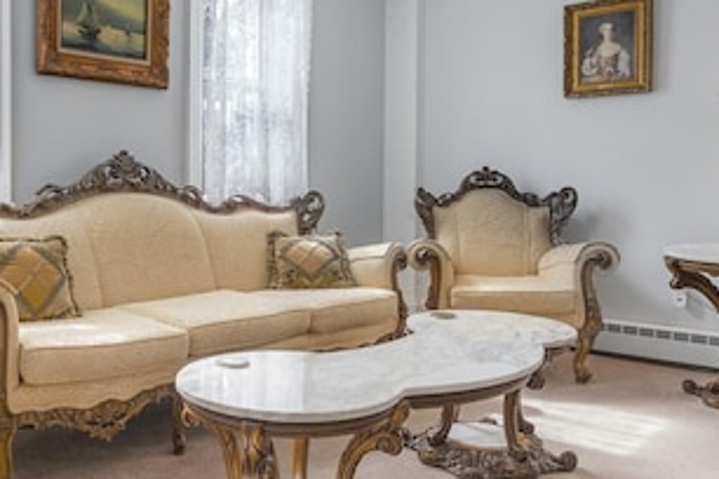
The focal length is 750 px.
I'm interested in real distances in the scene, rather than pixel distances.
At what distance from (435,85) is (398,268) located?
210 centimetres

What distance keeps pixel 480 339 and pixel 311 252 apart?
4.39ft

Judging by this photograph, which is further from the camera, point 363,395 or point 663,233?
point 663,233

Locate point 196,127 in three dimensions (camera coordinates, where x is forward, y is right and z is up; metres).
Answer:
(4.14, -0.93, 0.64)

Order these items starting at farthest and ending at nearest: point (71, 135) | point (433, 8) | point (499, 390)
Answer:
point (433, 8) > point (71, 135) > point (499, 390)

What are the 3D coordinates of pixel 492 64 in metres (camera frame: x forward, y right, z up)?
(5.35, 0.88, 1.22)

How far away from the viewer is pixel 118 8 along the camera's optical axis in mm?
3667

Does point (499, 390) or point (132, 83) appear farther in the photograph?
point (132, 83)

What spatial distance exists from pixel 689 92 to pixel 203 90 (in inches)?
110

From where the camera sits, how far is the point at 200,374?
2.11 metres

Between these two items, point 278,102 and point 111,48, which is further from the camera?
point 278,102

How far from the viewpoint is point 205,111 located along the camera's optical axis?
13.8 ft

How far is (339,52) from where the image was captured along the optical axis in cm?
526

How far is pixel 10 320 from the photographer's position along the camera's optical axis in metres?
2.26

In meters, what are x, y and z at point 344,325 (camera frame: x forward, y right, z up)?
(3.54, -0.09, -0.39)

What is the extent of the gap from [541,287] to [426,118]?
187 centimetres

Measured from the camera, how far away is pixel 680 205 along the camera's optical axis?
474 cm

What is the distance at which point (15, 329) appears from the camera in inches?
90.2

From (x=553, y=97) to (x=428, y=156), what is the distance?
0.96m

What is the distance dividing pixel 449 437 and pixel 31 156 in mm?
2234

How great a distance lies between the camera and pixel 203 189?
4208 millimetres

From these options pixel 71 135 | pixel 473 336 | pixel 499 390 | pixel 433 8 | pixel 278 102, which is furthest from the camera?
pixel 433 8

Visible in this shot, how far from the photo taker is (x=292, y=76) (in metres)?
4.73
